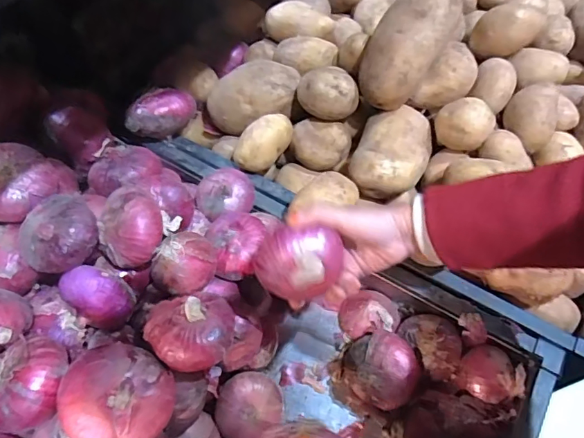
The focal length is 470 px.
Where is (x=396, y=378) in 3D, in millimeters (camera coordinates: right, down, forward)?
(110, 169, 503)

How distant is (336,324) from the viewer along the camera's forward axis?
23.71 inches

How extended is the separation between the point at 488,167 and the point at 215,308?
0.350 metres

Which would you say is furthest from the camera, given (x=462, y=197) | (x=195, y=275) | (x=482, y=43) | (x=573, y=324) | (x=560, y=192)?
(x=482, y=43)

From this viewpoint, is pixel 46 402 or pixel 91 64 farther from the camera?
pixel 91 64

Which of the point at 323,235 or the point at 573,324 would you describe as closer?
the point at 323,235

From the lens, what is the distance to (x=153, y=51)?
811 mm

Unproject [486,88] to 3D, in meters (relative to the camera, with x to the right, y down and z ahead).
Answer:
(0.260, -0.175, 0.644)

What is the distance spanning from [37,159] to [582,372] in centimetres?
63.5

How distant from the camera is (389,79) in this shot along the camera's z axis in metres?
0.573

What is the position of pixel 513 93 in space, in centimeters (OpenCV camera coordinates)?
(29.8, -16.9, 65.0)

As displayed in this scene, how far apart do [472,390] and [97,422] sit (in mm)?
378

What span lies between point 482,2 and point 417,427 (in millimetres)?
723

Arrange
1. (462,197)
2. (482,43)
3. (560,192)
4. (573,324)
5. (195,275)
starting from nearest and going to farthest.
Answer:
(560,192)
(462,197)
(195,275)
(573,324)
(482,43)

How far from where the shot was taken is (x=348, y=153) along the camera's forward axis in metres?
0.672

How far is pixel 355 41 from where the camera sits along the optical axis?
66.4 centimetres

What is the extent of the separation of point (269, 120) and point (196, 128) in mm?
144

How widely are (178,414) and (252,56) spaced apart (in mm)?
533

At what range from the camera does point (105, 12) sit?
0.714 metres

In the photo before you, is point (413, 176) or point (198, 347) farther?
point (413, 176)

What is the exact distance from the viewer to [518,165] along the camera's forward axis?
0.607 metres

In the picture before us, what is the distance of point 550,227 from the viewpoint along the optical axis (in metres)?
0.380

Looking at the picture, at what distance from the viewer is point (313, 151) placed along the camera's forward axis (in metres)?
0.644
